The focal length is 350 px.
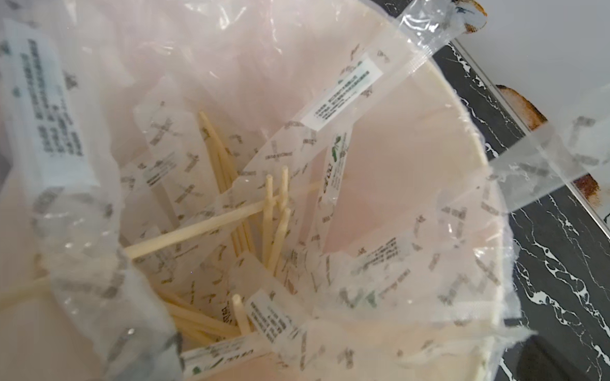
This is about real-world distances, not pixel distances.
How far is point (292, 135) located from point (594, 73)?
0.519m

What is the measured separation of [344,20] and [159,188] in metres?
0.115

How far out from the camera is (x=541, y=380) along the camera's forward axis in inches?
3.37

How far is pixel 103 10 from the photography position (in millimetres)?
133

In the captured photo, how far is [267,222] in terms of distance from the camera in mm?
182

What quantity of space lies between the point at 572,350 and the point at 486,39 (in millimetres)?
455

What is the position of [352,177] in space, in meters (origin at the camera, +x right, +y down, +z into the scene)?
(0.025, -0.007, 0.178)

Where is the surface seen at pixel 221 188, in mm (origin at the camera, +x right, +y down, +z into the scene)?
(-42, -2, 192)

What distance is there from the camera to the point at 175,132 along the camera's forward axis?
174 mm

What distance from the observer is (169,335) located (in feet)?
0.278

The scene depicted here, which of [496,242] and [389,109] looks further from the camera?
[389,109]

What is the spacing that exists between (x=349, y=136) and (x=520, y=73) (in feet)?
1.705

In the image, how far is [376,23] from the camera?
0.493 ft

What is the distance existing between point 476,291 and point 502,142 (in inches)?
17.25

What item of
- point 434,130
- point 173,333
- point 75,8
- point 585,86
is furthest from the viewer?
point 585,86

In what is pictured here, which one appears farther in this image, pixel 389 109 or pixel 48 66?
pixel 389 109

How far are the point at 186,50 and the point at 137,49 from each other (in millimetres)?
19

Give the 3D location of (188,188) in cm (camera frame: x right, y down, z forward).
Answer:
(-5.6, -0.2, 18.2)

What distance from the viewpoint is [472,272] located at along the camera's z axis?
0.125m

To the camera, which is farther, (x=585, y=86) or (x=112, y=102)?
(x=585, y=86)

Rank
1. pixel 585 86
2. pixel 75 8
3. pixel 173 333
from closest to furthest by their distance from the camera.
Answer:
pixel 173 333 < pixel 75 8 < pixel 585 86

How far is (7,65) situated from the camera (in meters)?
0.088

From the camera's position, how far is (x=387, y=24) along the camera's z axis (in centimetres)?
14.8
